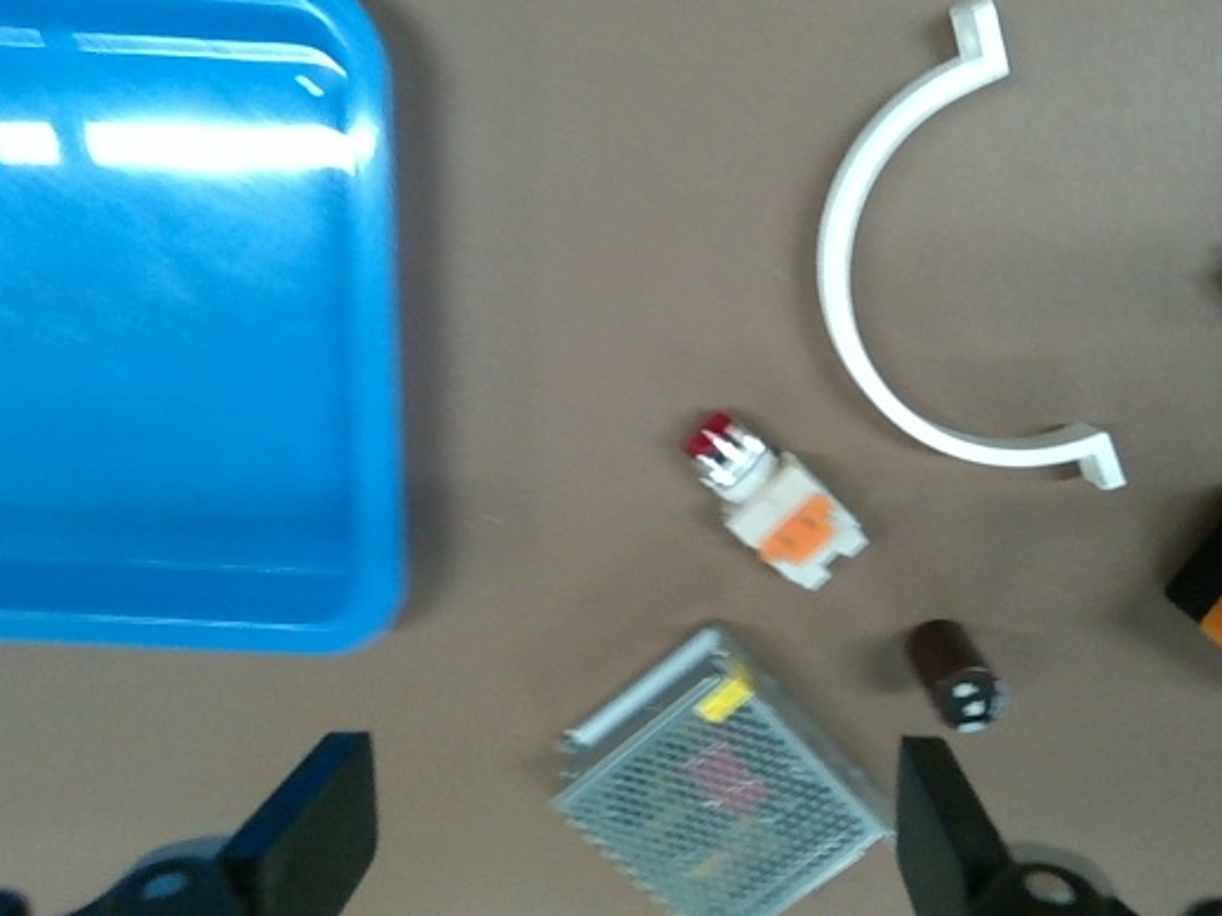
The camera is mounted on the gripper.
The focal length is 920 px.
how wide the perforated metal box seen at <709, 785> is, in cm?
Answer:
12.1 cm
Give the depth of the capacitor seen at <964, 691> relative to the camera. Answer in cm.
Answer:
36.8 cm
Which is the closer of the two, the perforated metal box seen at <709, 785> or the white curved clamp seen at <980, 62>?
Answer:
The white curved clamp
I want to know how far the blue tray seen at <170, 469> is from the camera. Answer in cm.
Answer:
38.5 cm
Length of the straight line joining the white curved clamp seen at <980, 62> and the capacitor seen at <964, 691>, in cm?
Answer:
24.2 cm
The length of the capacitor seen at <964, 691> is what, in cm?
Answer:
5.1 cm
